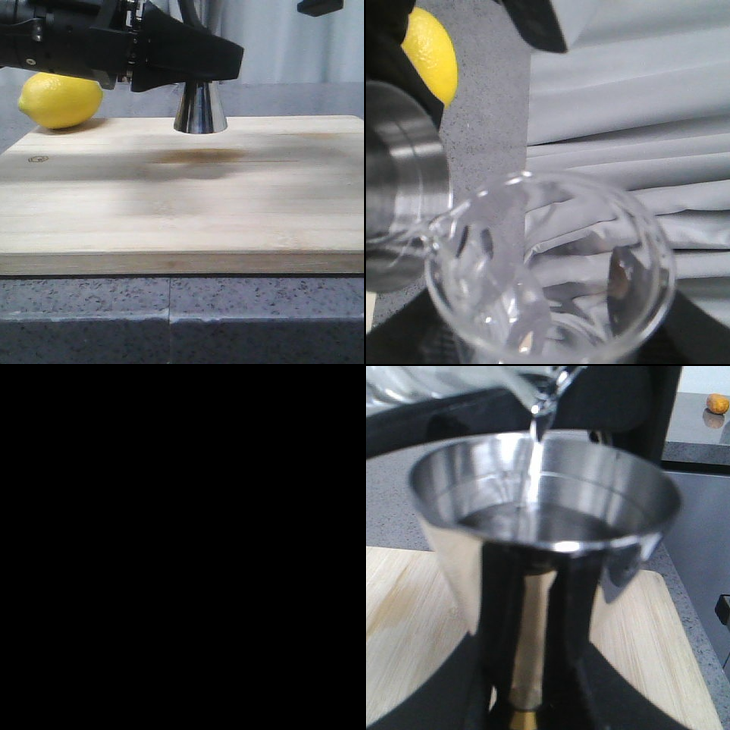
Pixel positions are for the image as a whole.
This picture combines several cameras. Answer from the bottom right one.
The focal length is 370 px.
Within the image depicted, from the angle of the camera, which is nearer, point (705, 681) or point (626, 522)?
point (626, 522)

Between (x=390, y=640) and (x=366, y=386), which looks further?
(x=390, y=640)

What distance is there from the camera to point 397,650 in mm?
223

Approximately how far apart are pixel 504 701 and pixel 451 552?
0.033m

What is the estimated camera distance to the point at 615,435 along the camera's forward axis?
0.413 feet

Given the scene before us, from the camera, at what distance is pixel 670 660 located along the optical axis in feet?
0.792

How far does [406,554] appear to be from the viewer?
0.304 meters

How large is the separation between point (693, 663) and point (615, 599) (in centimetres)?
20.0

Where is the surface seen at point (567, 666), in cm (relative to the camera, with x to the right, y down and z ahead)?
(0.4, 2.2, 7.3)

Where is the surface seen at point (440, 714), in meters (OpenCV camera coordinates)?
(-0.017, 0.027, 0.061)

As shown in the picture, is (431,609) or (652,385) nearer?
(652,385)

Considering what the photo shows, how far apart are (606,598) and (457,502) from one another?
4.2 cm

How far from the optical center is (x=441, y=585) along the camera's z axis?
0.904 ft

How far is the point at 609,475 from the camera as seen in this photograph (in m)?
0.094

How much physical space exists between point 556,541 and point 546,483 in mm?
16

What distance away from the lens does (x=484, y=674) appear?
77 mm

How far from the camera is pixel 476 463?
88mm
